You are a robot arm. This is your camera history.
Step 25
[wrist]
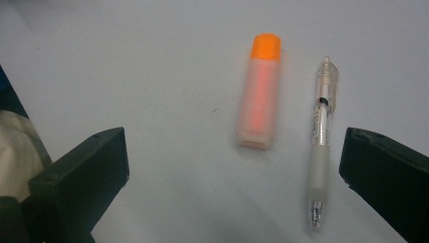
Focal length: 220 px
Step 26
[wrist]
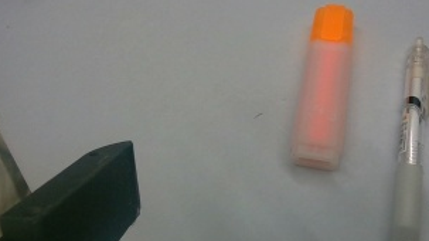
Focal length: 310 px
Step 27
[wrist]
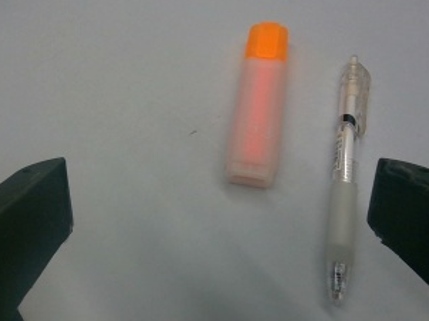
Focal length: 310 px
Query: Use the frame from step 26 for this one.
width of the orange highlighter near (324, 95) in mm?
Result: 26 millimeters.
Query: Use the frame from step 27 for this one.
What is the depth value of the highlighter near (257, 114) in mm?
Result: 164 millimeters.
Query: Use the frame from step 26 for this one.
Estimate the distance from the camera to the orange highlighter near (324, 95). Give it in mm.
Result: 164 millimeters.
